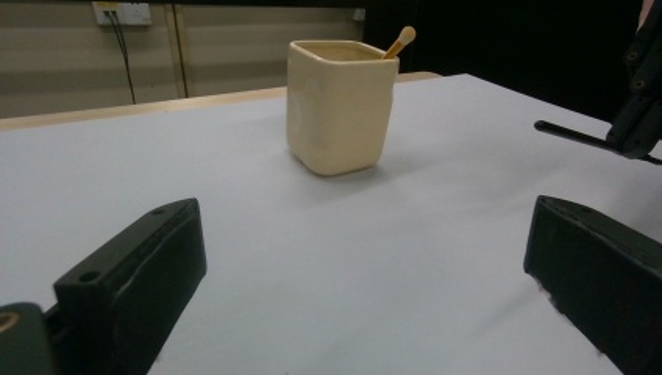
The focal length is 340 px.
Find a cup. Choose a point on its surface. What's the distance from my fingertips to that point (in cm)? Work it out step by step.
Where the fingertips would meet: at (360, 209), depth ≈ 11.4 cm
Cup: at (341, 77), depth ≈ 26.9 cm
Ahead = object depth - fingertip depth = 26.9 - 11.4 = 15.5 cm
Right of the fingertips ≈ -0.2 cm
Down from the fingertips ≈ -9.5 cm
Distance = √(ahead² + right² + down²) = √(15.5² + (-0.2)² + (-9.5)²) = 18.2 cm
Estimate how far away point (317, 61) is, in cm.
26.8
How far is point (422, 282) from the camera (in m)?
0.231
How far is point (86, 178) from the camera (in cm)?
29.3
